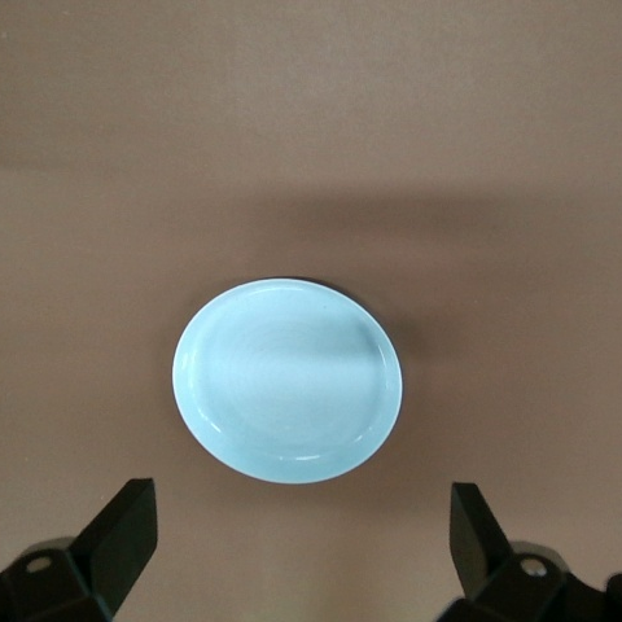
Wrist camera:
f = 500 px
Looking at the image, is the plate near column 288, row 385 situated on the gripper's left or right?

left

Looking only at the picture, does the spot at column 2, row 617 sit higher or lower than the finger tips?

lower

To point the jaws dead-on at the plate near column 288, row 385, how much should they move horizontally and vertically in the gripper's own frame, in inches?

left by 1.2 in and down by 1.2 in

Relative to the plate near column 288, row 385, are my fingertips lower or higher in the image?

lower

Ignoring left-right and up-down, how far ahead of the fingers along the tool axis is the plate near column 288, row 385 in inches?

about 10.0 in

